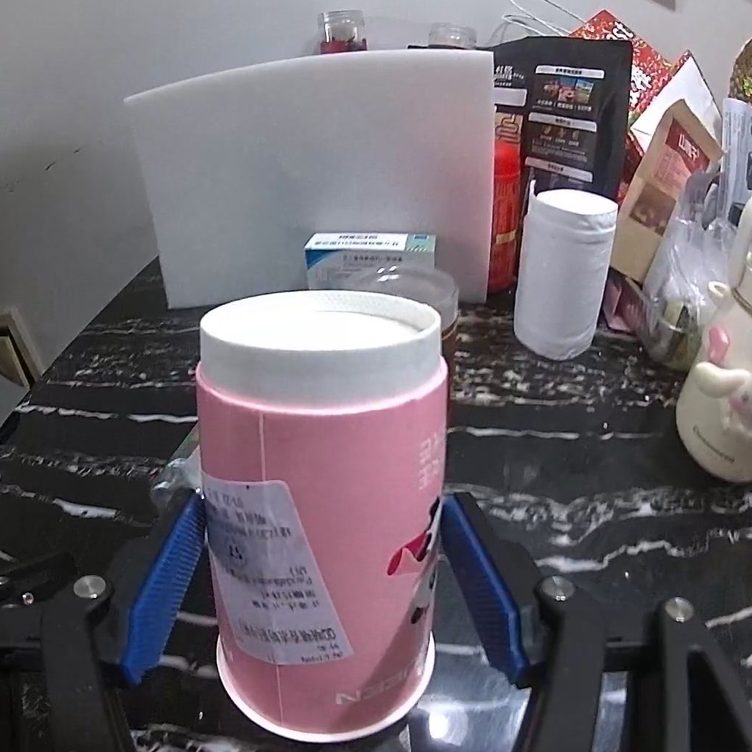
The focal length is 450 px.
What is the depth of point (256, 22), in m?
0.47
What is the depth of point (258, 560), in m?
0.10
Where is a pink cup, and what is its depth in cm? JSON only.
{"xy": [322, 391], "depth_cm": 8.9}
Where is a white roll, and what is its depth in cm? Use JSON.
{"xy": [570, 226], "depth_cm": 28.3}
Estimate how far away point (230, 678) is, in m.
0.13
